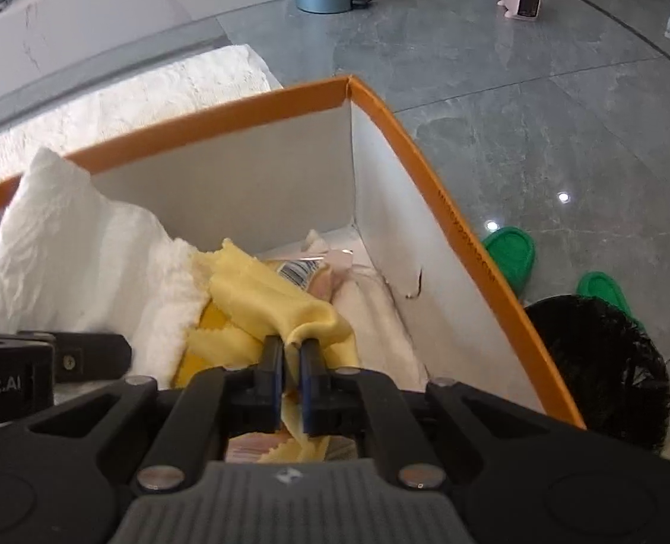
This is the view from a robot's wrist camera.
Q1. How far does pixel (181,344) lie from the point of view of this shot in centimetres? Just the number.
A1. 15.7

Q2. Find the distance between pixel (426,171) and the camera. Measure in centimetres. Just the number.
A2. 17.3

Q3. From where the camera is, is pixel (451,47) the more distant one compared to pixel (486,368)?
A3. Yes.

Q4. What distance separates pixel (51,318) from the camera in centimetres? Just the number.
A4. 14.8

